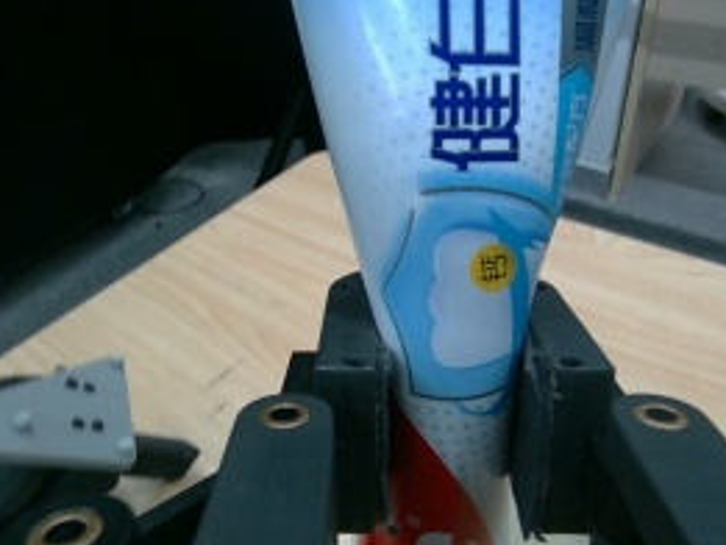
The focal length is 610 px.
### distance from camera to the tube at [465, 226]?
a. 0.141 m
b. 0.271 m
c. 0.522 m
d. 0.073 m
d.

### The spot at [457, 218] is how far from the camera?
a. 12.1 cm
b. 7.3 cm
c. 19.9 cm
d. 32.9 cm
b.

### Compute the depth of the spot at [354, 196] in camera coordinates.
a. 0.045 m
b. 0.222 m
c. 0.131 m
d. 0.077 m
d.

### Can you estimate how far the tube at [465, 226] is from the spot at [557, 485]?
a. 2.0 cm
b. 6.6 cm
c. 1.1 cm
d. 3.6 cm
d.

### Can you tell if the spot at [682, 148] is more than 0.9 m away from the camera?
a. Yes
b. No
a.

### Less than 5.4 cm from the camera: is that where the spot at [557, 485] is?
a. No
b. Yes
a.

